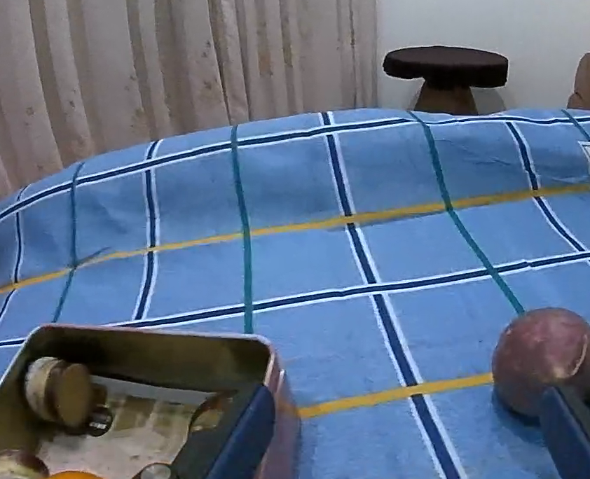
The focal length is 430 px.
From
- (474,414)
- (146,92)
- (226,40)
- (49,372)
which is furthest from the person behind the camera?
(226,40)

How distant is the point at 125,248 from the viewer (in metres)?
0.333

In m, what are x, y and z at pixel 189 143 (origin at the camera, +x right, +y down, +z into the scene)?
(-0.094, -0.082, 0.361)

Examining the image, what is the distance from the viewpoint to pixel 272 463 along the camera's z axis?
5.62 inches

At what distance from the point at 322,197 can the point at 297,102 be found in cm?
165.6

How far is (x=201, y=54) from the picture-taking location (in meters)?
1.256

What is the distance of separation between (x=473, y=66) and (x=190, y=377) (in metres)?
1.979

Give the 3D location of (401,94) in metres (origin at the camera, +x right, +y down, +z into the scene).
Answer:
(0.592, -0.866, 2.385)

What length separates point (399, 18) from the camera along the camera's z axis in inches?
88.63

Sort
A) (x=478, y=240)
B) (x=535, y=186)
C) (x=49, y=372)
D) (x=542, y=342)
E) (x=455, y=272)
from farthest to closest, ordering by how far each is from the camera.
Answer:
1. (x=535, y=186)
2. (x=478, y=240)
3. (x=455, y=272)
4. (x=49, y=372)
5. (x=542, y=342)

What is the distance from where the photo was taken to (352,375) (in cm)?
20.5

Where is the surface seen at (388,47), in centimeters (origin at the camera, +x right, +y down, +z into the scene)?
(50.2, -116.0, 236.8)

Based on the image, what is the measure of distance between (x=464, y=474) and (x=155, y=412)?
15.3 cm

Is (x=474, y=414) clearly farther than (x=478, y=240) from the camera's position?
No

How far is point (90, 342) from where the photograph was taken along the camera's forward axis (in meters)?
0.206

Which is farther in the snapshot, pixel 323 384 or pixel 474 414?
pixel 323 384

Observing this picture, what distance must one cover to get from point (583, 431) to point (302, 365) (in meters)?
0.158

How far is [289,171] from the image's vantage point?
13.20 inches

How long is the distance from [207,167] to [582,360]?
0.296 metres

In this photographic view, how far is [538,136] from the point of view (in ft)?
1.034

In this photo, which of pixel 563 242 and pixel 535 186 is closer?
pixel 563 242

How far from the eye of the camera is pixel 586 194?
30.3 cm

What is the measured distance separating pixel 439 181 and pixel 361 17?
2.185 metres
